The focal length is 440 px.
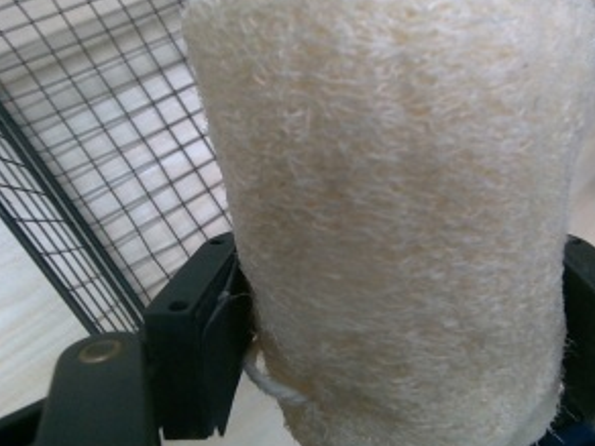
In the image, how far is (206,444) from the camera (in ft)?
0.759

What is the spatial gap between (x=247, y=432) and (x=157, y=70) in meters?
0.193

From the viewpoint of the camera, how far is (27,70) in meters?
0.217

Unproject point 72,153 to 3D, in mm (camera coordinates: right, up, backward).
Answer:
(-105, 32, -221)

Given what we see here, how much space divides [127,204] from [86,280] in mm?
40

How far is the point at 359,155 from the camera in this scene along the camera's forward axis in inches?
2.01

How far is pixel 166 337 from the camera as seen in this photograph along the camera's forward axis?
69mm

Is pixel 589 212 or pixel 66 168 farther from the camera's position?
pixel 589 212

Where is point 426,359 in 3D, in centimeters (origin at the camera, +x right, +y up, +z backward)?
(1.8, -1.9, -5.9)

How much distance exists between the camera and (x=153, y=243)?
0.748 feet

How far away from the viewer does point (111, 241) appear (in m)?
0.223

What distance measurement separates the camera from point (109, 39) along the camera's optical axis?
22.6 cm

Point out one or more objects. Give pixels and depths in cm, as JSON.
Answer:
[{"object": "loofah", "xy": [386, 220], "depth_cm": 5.3}]

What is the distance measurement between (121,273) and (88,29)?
0.387ft

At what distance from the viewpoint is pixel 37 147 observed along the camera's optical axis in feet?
0.713

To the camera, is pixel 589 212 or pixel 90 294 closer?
pixel 90 294

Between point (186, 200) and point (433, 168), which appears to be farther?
point (186, 200)

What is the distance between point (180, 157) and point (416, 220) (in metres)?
0.196
